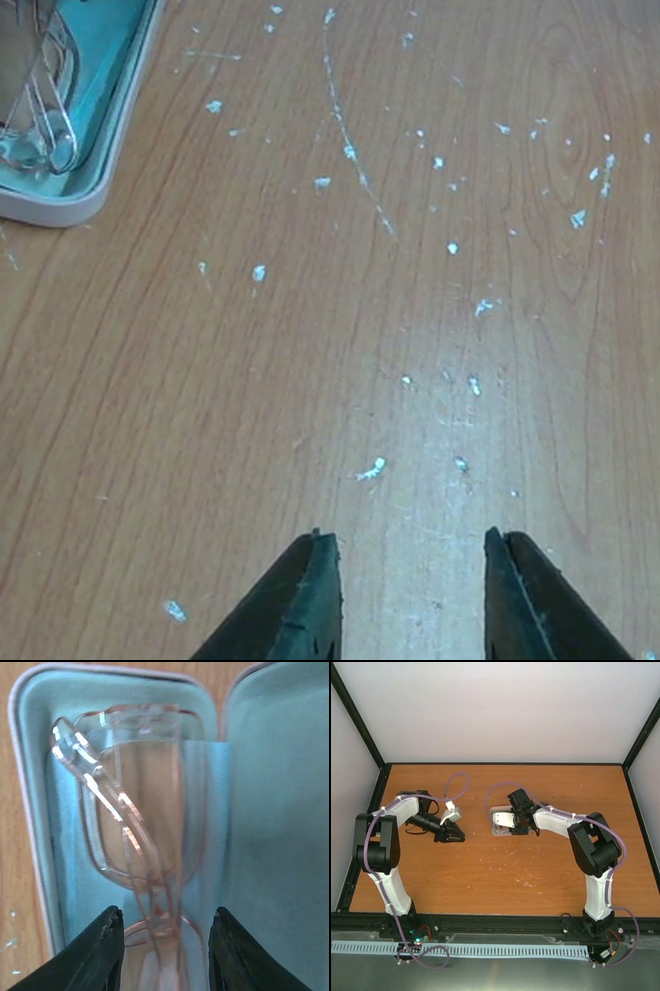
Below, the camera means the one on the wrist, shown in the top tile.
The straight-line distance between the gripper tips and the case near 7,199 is 6.3 inches.
